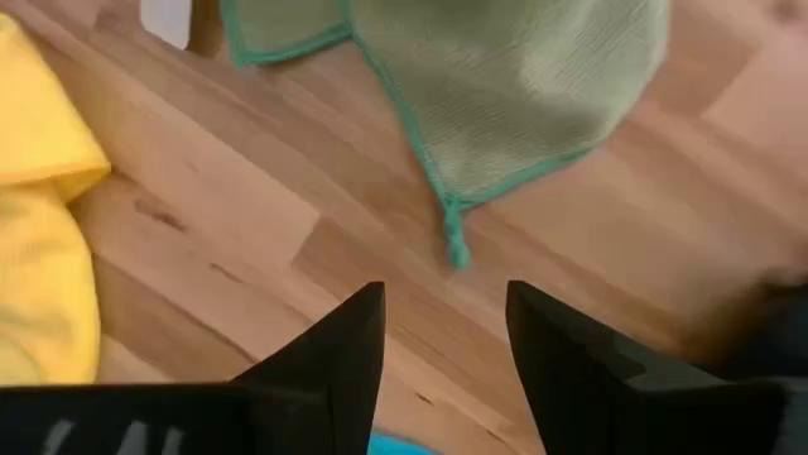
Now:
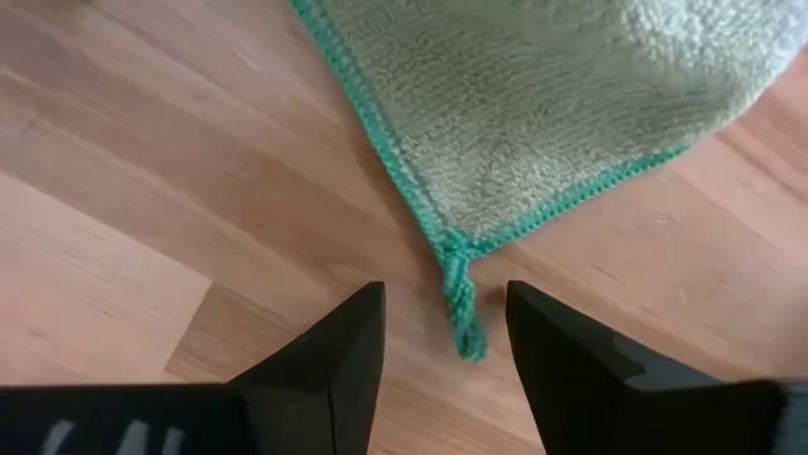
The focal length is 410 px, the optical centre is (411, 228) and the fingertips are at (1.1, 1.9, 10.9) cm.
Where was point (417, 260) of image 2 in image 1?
[431, 209]
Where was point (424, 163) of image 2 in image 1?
[437, 153]
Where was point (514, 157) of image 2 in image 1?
[486, 152]
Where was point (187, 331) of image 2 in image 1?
[306, 243]
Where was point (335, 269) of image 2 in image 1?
[390, 213]
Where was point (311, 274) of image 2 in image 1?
[375, 215]
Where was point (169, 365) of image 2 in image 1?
[294, 262]
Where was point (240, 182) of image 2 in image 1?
[342, 161]
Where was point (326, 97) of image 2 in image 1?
[391, 122]
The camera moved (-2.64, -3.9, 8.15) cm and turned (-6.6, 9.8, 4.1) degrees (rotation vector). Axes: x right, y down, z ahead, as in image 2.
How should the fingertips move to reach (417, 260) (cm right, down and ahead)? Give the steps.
Match in image 1: (431, 209)
Lens distortion: small
Corrected for the turn = (431, 209) rotated by (6.6, -9.8, -4.1) degrees = (357, 162)
Parallax in y = 162 - 260 = -98 px
Pixels from centre = 162 - 228 = -66 px
Depth = (focal length * move down - pixels from centre * move ahead) / parallax = (410 * (-3.9) - (-66) * 8.15) / (-98) = (-1599 - (-537.9)) / (-98) = -1061.1 / (-98) = 10.8 cm
Right of the camera = (x - centre x) * depth / focal length = (417 - 411) * 10.8 / 410 = 0.2 cm
Down from the camera = (y - centre y) * depth / focal length = (260 - 228) * 10.8 / 410 = 0.8 cm
From the fingertips = (right, down, depth) - fingertips = (0.2, 0.8, 10.8) - (1.1, 1.9, 10.9) = (-0.9, -1.1, -0.1) cm
If I closed now, would that point be between the fingertips? yes
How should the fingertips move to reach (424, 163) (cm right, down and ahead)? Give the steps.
Match in image 1: (437, 153)
Lens distortion: small
Corrected for the turn = (437, 153) rotated by (6.6, -9.8, -4.1) degrees = (359, 103)
Parallax in x = 359 - 424 = -65 px
Pixels from centre = 359 - 411 = -52 px
Depth = (focal length * move right - pixels from centre * move ahead) / parallax = (410 * (-2.64) - (-52) * 8.15) / (-65) = (-1082.4 - (-423.8)) / (-65) = -658.6 / (-65) = 10.1 cm
Right of the camera = (x - centre x) * depth / focal length = (424 - 411) * 10.1 / 410 = 0.3 cm
Down from the camera = (y - centre y) * depth / focal length = (163 - 228) * 10.1 / 410 = -1.6 cm
From the fingertips = (right, down, depth) - fingertips = (0.3, -1.6, 10.1) - (1.1, 1.9, 10.9) = (-0.8, -3.5, -0.8) cm
If I closed now, would that point be between the fingertips? no
